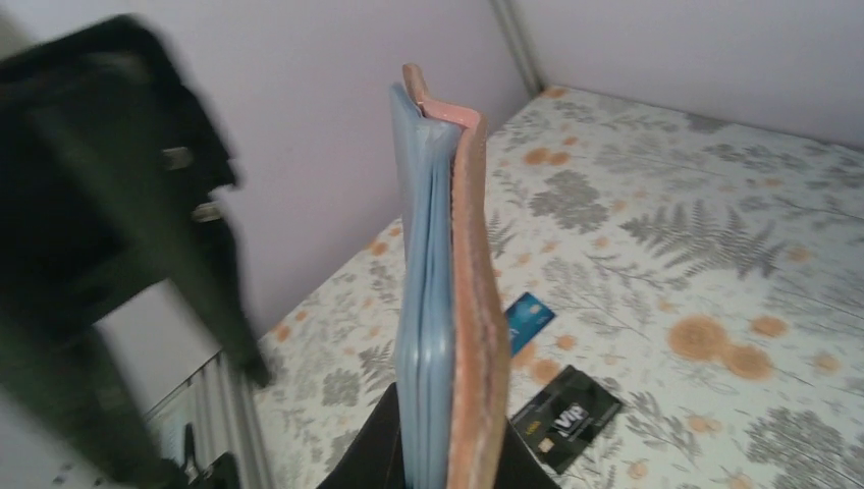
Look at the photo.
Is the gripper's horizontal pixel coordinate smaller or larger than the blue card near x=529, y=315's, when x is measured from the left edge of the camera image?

smaller

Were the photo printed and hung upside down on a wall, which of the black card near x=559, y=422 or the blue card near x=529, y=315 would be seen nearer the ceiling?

the black card

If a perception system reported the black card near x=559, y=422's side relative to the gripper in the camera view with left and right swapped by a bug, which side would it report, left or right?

left

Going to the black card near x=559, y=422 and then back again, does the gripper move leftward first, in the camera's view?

no

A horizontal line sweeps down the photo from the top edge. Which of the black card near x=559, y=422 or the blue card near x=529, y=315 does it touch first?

the blue card

